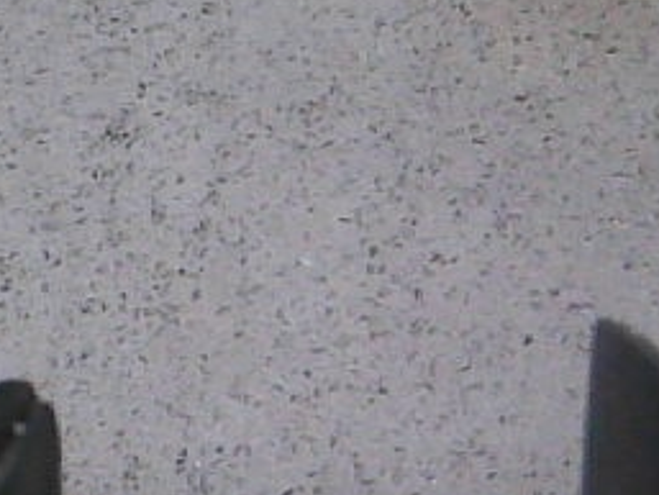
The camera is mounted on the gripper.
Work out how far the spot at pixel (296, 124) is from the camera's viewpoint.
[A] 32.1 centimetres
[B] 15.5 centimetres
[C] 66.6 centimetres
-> [A]
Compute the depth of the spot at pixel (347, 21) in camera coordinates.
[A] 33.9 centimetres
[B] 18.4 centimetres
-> [A]
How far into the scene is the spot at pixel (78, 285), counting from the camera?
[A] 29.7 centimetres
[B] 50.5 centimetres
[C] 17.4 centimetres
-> [A]
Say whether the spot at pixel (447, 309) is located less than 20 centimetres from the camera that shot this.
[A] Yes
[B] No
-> [B]
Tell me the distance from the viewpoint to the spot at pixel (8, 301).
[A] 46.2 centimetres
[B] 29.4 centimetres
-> [B]
